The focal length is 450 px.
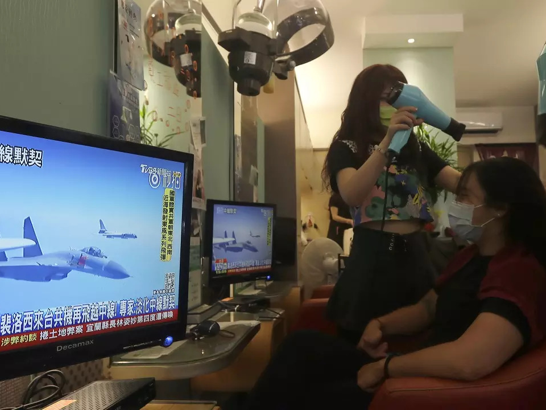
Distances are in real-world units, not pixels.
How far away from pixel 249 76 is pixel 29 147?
4.93 feet

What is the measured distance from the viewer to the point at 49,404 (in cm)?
83

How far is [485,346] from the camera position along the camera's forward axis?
1021mm

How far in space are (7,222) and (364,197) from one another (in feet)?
3.46

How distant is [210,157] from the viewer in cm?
216

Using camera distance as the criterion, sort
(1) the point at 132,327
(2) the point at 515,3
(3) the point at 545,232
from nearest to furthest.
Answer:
1. (1) the point at 132,327
2. (3) the point at 545,232
3. (2) the point at 515,3

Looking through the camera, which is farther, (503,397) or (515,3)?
(515,3)

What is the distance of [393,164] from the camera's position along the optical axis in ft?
4.98

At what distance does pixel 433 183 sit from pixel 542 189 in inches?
18.0

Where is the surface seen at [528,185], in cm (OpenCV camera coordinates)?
(71, -5, 124)

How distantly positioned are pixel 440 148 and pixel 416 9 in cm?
132

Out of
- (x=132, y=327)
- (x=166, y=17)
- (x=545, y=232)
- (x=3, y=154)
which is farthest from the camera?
(x=166, y=17)

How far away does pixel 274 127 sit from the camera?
3461 millimetres

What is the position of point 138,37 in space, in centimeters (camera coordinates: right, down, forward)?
(-42, -52, 139)

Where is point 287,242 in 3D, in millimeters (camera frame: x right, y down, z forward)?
(96, 251, 2966)

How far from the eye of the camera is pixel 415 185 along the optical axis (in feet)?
4.96

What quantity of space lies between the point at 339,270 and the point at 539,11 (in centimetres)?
297

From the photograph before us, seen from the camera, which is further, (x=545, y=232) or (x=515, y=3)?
(x=515, y=3)

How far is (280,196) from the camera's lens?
339 cm

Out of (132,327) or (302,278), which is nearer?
(132,327)

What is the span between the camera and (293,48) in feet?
7.91

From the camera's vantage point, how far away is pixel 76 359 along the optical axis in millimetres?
760

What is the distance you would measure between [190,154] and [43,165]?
340 mm
